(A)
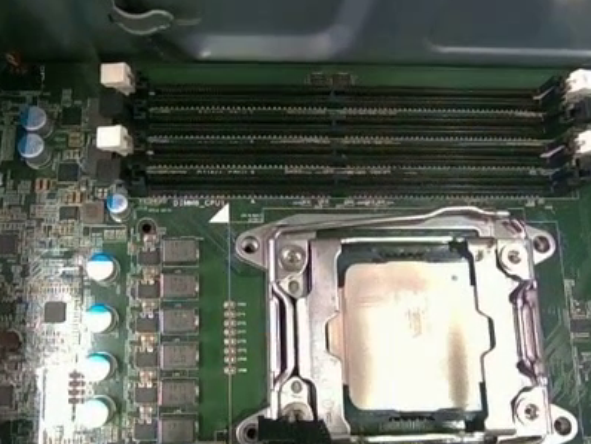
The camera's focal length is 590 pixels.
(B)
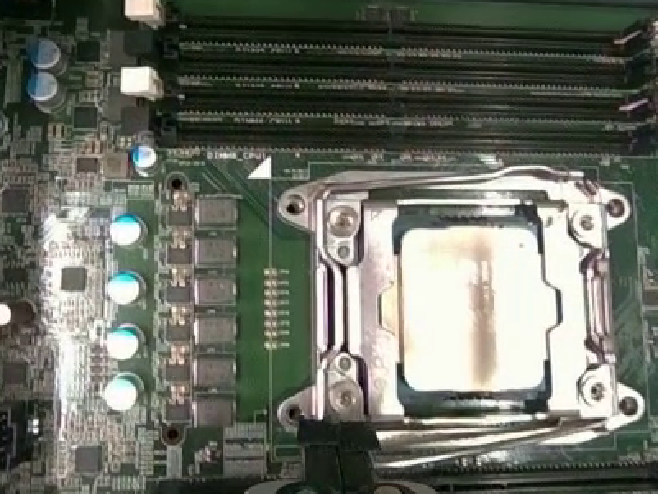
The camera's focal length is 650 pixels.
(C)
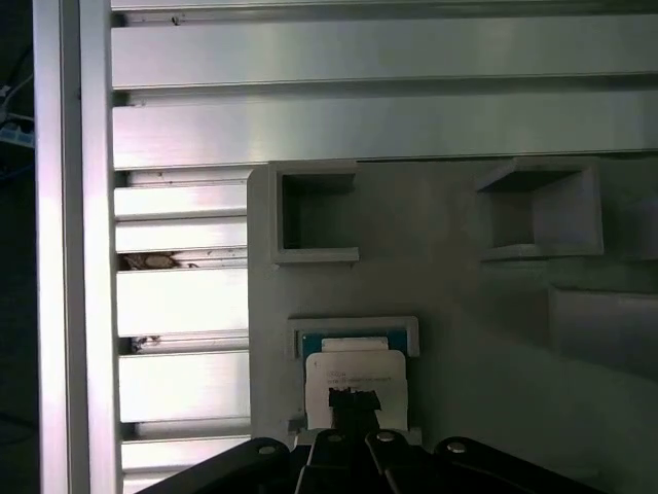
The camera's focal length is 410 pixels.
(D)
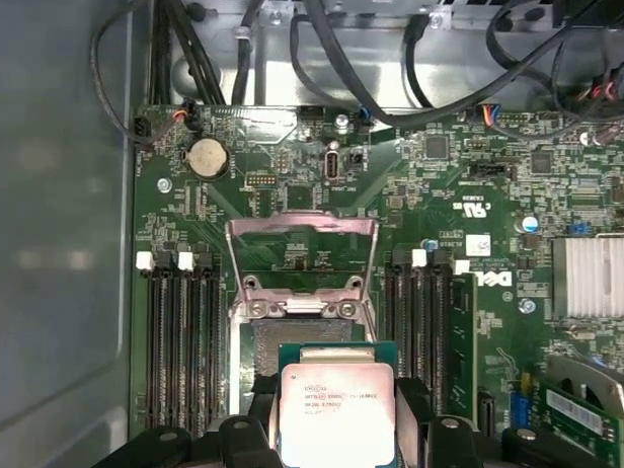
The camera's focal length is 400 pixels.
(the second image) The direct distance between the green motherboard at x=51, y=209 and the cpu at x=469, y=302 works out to 11.6 cm.
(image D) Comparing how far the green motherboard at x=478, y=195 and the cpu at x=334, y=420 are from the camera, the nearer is the cpu.
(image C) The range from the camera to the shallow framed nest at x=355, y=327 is 17.7 cm.
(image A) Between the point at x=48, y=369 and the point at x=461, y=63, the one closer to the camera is the point at x=48, y=369.
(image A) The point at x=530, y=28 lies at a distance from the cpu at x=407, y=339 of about 10.7 cm.
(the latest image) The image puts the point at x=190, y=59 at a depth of 22.9 cm.
